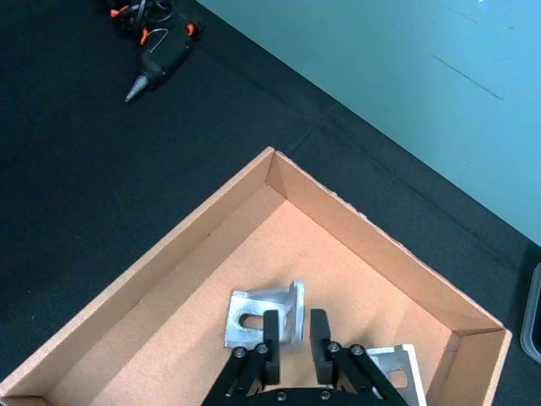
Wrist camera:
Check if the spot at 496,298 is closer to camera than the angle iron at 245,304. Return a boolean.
false
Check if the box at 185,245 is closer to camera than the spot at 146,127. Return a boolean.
true
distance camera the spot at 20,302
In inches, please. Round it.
8 inches
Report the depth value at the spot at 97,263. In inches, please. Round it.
9 inches
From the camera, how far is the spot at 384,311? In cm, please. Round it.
24 centimetres
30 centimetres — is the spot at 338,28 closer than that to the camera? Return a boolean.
false
